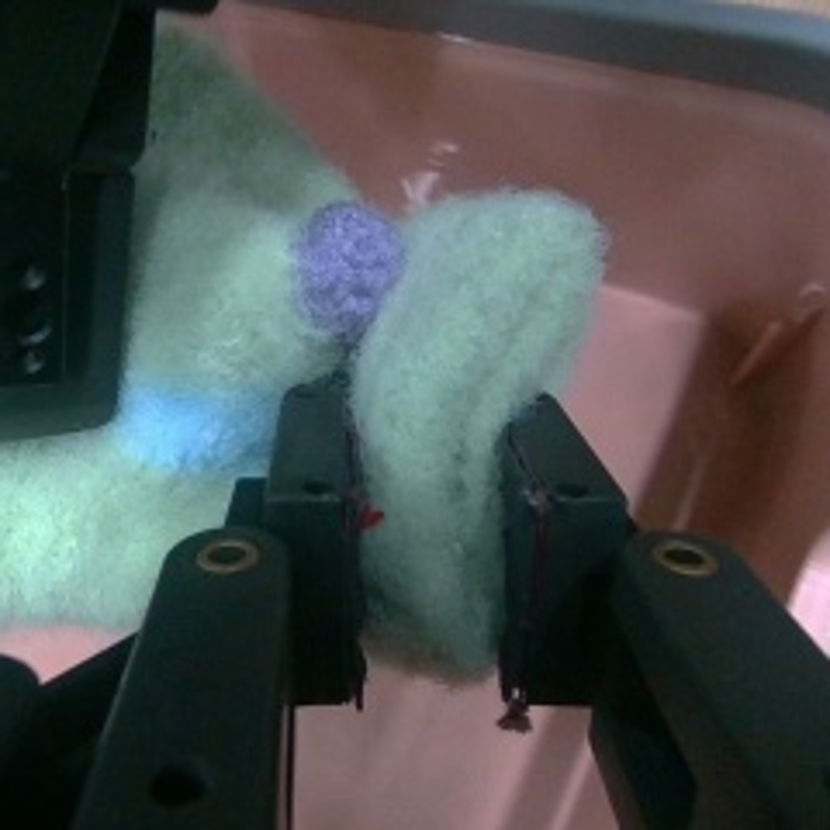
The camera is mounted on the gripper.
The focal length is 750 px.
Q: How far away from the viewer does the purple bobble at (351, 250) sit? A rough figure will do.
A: Estimated at 9 cm.
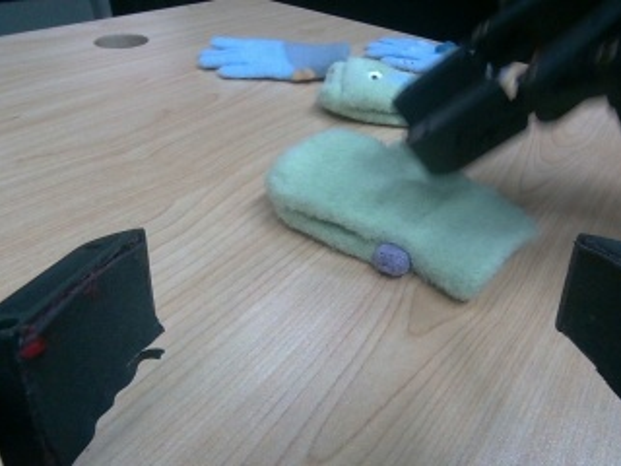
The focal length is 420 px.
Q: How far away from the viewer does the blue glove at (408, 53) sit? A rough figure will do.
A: Estimated at 40 cm.
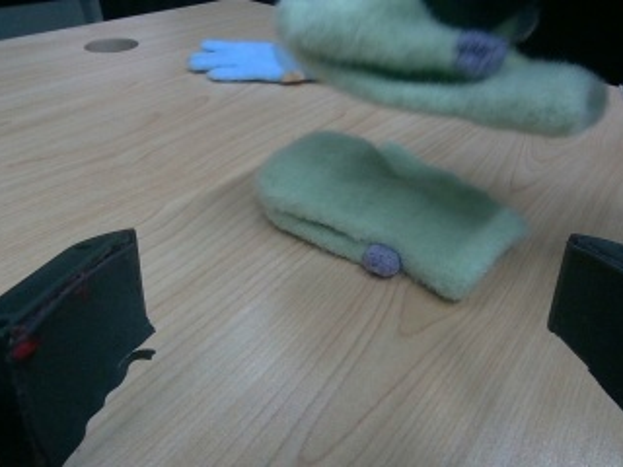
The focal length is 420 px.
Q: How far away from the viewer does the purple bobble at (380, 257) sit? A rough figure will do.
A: Estimated at 17 cm.
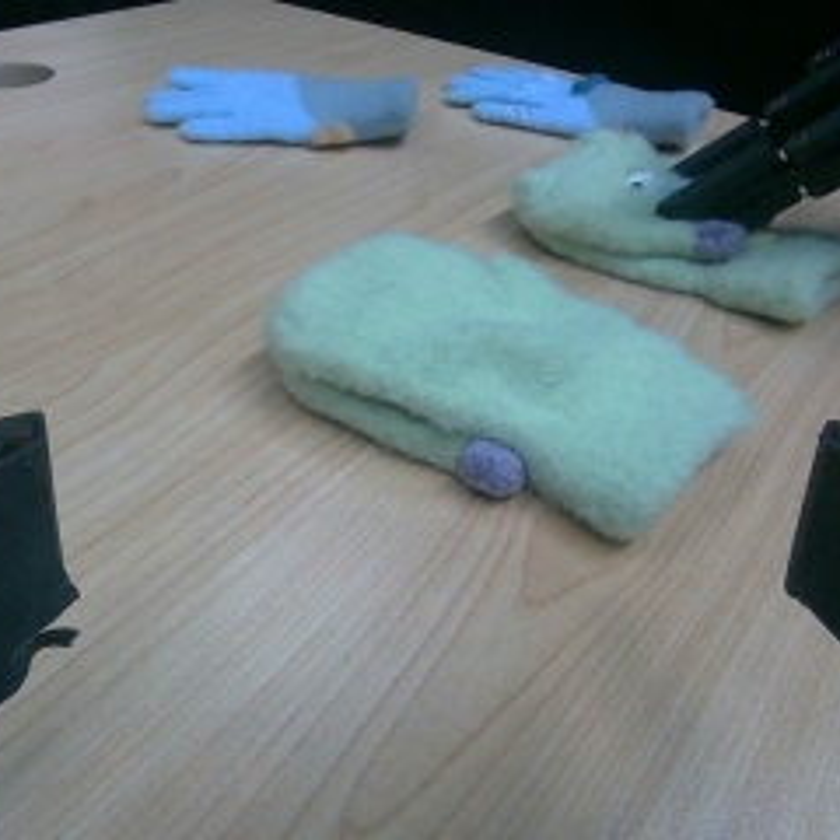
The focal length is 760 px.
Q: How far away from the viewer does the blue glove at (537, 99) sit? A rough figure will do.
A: Estimated at 39 cm.
